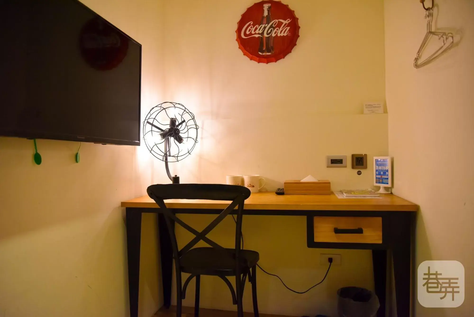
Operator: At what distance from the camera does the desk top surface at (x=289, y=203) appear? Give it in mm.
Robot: The camera is 1339 mm from the desk top surface at (x=289, y=203).
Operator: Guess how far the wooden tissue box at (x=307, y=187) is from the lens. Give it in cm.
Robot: 160.5 cm, roughly.
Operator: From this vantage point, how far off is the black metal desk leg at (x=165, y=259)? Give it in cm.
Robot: That's 178.9 cm.
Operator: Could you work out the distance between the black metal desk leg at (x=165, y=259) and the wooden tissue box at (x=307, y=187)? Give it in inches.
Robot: The distance is about 33.2 in.
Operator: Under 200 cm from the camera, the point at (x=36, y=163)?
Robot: Yes.
